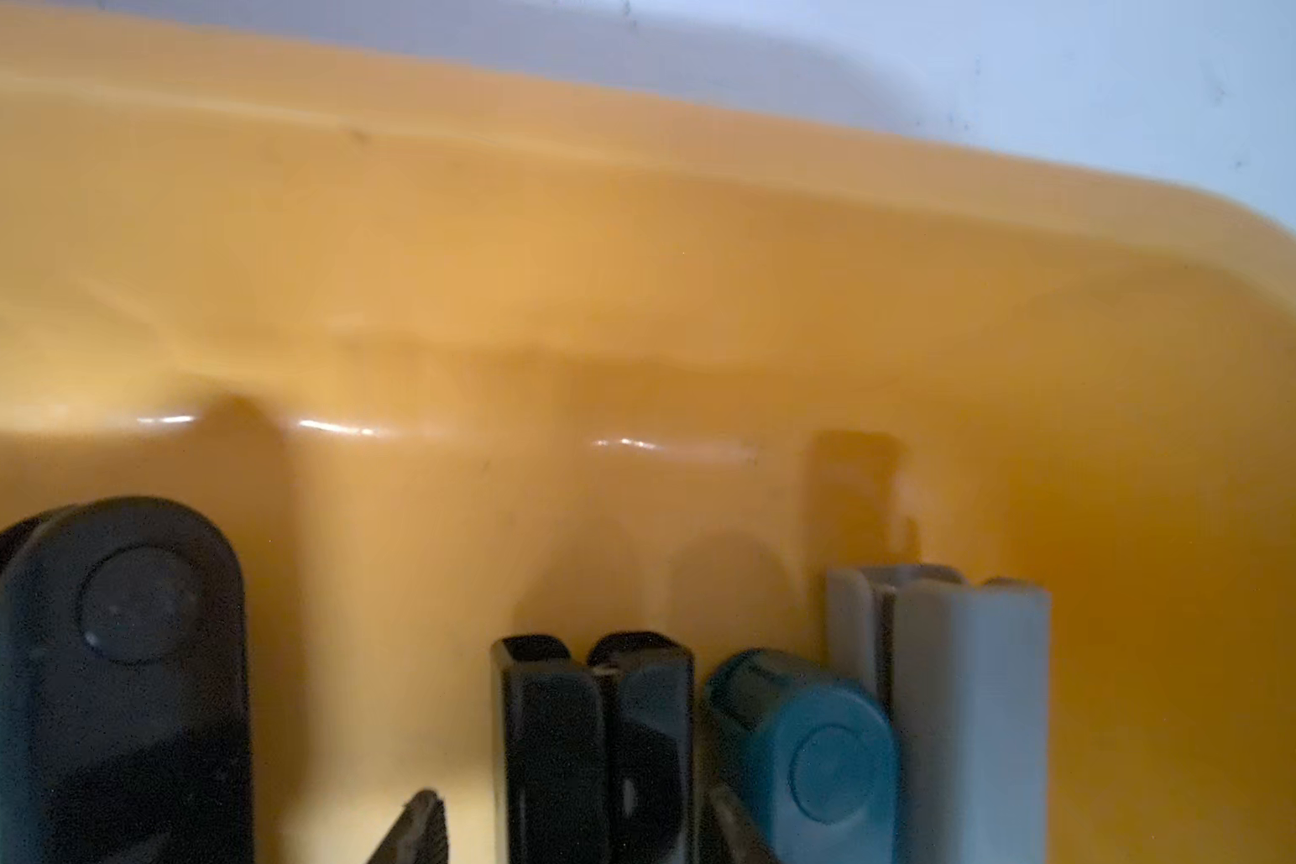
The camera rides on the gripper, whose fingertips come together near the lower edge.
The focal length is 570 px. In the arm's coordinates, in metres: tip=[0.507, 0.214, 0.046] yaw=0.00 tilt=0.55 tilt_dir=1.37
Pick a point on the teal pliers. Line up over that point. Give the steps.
Teal pliers: pixel (810, 767)
Where the gripper would land: (577, 819)
Gap right in the picture ≈ 0.043 m
Gap up in the picture ≈ 0.006 m
Picture right, in the arm's axes = (cos(yaw), sin(yaw)) = (cos(0.00), sin(0.00)) = (1.000, 0.000)
Picture up, in the arm's axes = (-sin(yaw), cos(yaw)) = (0.000, 1.000)
Move = gap right · picture right + gap up · picture up = 0.043 · (1.000, 0.000) + 0.006 · (0.000, 1.000) = (0.043, 0.006) m
Target = tip + move = (0.507, 0.214) + (0.043, 0.006) = (0.550, 0.220) m
Distance to move = √(0.043² + 0.006²) = 0.043 m
Already lined up (within 0.02 m)? 0.043 ≥ 0.02, so no
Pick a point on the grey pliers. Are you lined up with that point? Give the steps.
Grey pliers: pixel (967, 698)
Where the gripper would land: (577, 819)
Gap right in the picture ≈ 0.069 m
Gap up in the picture ≈ 0.019 m
Picture right, in the arm's axes = (cos(yaw), sin(yaw)) = (cos(0.00), sin(0.00)) = (1.000, 0.000)
Picture up, in the arm's axes = (-sin(yaw), cos(yaw)) = (0.000, 1.000)
Move = gap right · picture right + gap up · picture up = 0.069 · (1.000, 0.000) + 0.019 · (0.000, 1.000) = (0.069, 0.019) m
Target = tip + move = (0.507, 0.214) + (0.069, 0.019) = (0.576, 0.233) m
Distance to move = √(0.069² + 0.019²) = 0.072 m
Lined up (within 0.02 m)? 0.072 ≥ 0.02, so no
